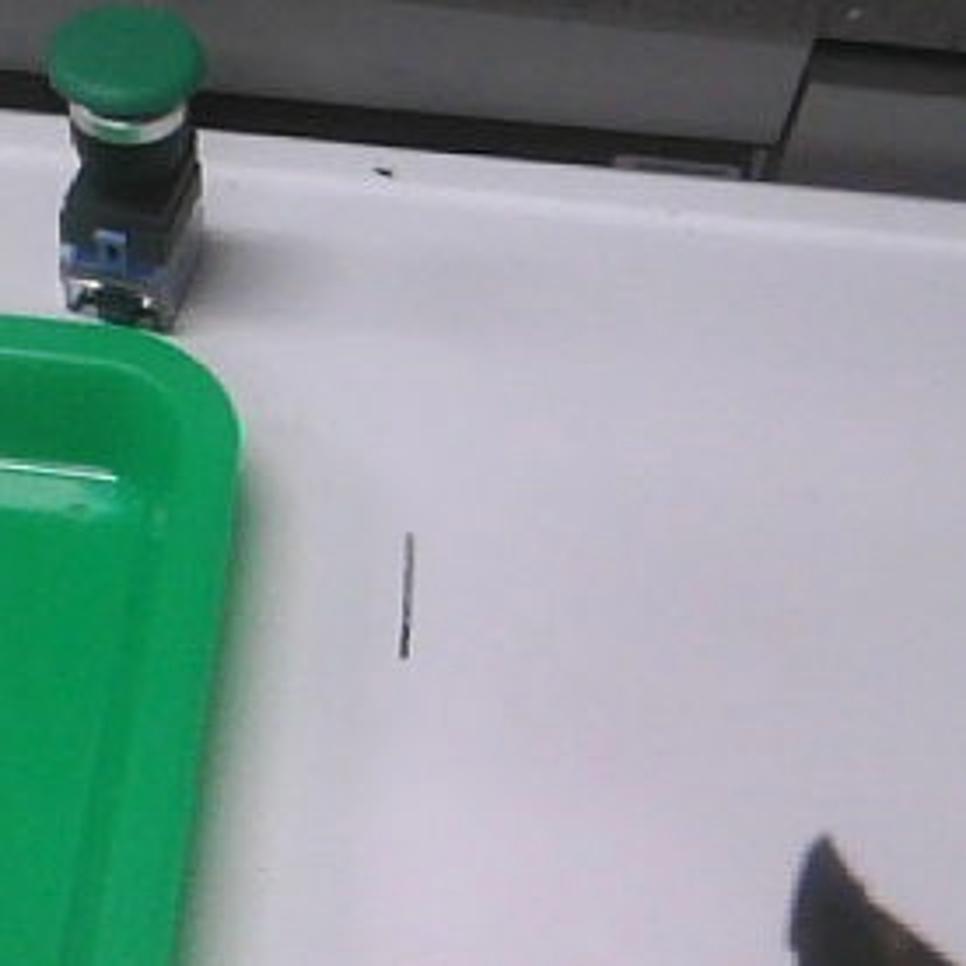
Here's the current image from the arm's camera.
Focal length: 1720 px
Query: Jaw opening for the green button?
Result: 0.038 meters
Query: For this image, determine the depth of the green button.
Result: 0.416 meters
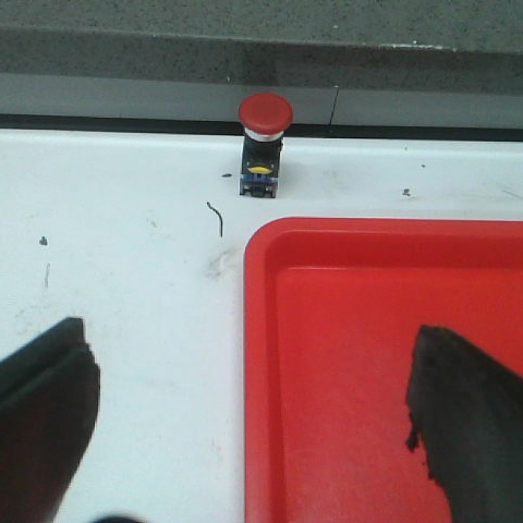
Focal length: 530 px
Query: Jaw opening for the red button?
Result: 0.037 meters
Query: For this image, determine the depth of the red button.
Result: 0.370 meters
